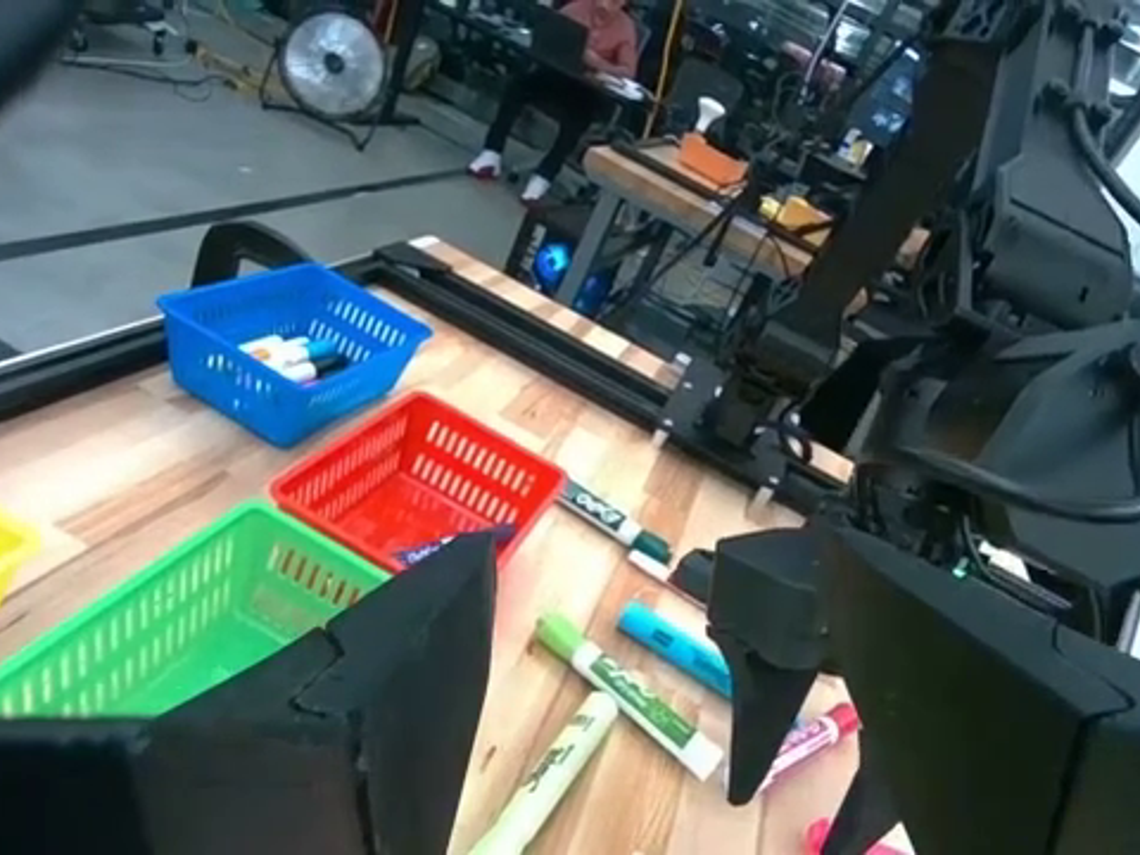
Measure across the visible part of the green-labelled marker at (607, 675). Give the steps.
True size ~ 12.1 cm
Edge pixels: (540, 618), (715, 768)
Size in the image = sqrt((715 - 540)**2 + (768 - 618)**2) = 230 px
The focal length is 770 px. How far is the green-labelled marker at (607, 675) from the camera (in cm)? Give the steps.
Depth = focal length * true size / size in the image = 770 * 12.1 / 230 = 40.5 cm
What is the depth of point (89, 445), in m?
0.415
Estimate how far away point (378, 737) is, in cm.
6.3
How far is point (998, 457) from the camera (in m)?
0.228
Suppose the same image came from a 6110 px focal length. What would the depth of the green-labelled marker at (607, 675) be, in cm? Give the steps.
Depth = focal length * true size / size in the image = 6110 * 12.1 / 230 = 321.4 cm
